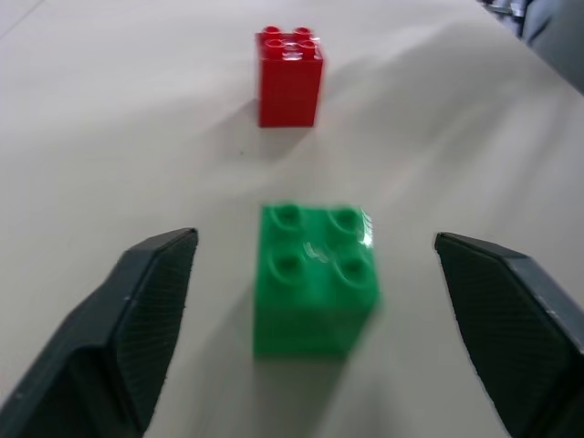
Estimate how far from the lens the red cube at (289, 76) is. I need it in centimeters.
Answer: 17.7cm
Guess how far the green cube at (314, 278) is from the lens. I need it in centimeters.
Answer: 9.2cm
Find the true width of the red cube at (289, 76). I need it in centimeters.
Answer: 3.1cm
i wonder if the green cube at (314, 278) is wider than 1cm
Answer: Yes
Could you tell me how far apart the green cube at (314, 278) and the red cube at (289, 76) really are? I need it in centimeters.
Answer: 12.2cm
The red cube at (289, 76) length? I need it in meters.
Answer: 0.048m
